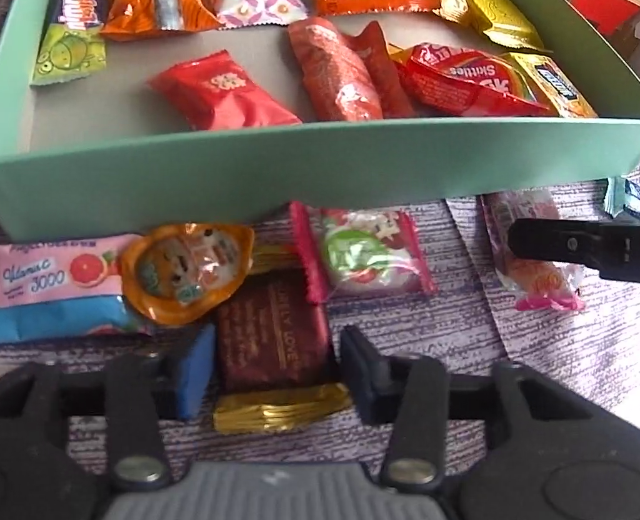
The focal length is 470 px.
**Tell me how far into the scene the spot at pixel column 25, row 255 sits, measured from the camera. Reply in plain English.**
From where the picture was taken, the spot at pixel column 25, row 255 is about 0.146 m away.

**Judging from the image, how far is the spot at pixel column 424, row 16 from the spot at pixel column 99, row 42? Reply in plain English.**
From the spot at pixel column 424, row 16 to the spot at pixel column 99, row 42 it is 0.230 m.

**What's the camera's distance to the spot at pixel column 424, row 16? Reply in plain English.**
The depth of the spot at pixel column 424, row 16 is 0.306 m.

